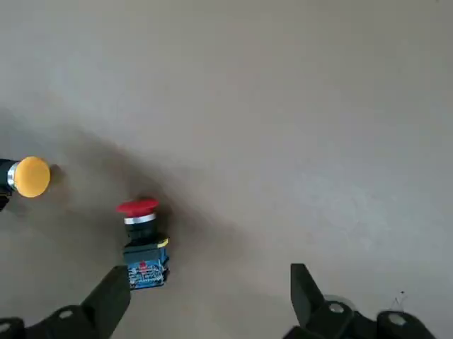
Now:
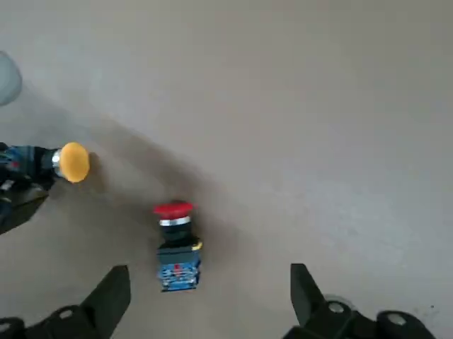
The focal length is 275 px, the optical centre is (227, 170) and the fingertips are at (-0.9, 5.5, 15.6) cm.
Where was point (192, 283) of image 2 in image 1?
[159, 280]
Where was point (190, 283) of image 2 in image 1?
[157, 280]
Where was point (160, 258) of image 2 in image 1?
[125, 257]
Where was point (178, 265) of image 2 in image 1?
[143, 263]
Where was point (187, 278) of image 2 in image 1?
[153, 276]
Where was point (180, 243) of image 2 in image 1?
[145, 241]
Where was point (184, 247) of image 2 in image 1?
[150, 244]
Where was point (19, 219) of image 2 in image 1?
out of view
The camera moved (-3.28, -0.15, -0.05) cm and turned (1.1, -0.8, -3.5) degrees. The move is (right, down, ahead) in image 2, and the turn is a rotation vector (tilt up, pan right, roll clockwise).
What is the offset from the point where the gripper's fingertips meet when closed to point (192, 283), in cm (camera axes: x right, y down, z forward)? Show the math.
Match in image 1: (159, 280)
Lens distortion: small
Without the rotation = (159, 280) rotated by (-1.1, 0.8, 3.5) degrees = (156, 281)
Shift in x = 156 - 192 = -36 px
Pixels from centre = 156 - 227 = -71 px
Depth = (focal length * move right - pixels from centre * move ahead) / shift = (275 * (-3.28) - (-71) * (-0.05)) / (-36) = (-902 - 3.55) / (-36) = -905.55 / (-36) = 25.2 cm
Right of the camera = (x - centre x) * depth / focal length = (192 - 227) * 25.2 / 275 = -3.2 cm
Down from the camera = (y - centre y) * depth / focal length = (283 - 170) * 25.2 / 275 = 10.4 cm
Offset = (right, down, depth) - fingertips = (-3.2, 10.4, 25.2) - (-0.9, 5.5, 15.6) = (-2.3, 4.9, 9.6) cm
Between the fingers? no
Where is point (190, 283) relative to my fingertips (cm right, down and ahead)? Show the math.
Match in image 1: (157, 280)
Lens distortion: small
Without the rotation = (157, 280) rotated by (-1.1, 0.8, 3.5) degrees = (154, 281)
Shift in x = 154 - 190 = -36 px
Pixels from centre = 154 - 227 = -73 px
Depth = (focal length * move right - pixels from centre * move ahead) / shift = (275 * (-3.28) - (-73) * (-0.05)) / (-36) = (-902 - 3.65) / (-36) = -905.65 / (-36) = 25.2 cm
Right of the camera = (x - centre x) * depth / focal length = (190 - 227) * 25.2 / 275 = -3.4 cm
Down from the camera = (y - centre y) * depth / focal length = (283 - 170) * 25.2 / 275 = 10.4 cm
Offset = (right, down, depth) - fingertips = (-3.4, 10.4, 25.2) - (-0.9, 5.5, 15.6) = (-2.5, 4.9, 9.6) cm
Between the fingers? no
